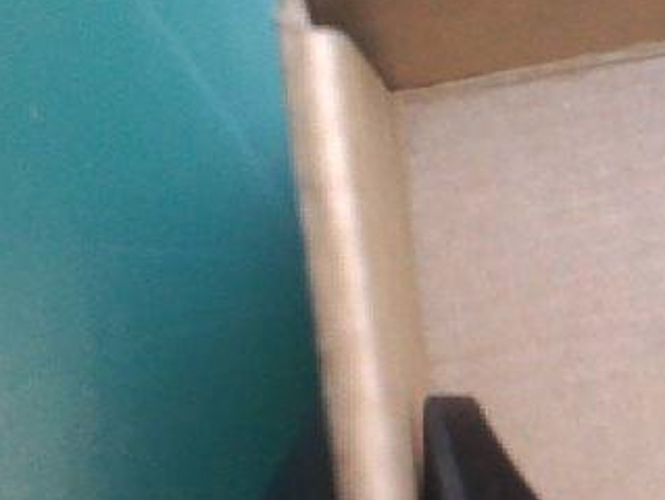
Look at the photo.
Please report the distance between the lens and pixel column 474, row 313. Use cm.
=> It's 16.6 cm away.
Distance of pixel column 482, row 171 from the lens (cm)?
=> Pixel column 482, row 171 sits about 16.5 cm away.
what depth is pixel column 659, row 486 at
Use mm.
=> That's 166 mm.
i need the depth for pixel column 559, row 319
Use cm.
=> About 16.6 cm.
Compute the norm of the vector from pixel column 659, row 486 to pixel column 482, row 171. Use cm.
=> It comes to 5.8 cm.
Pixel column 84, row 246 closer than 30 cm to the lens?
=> Yes
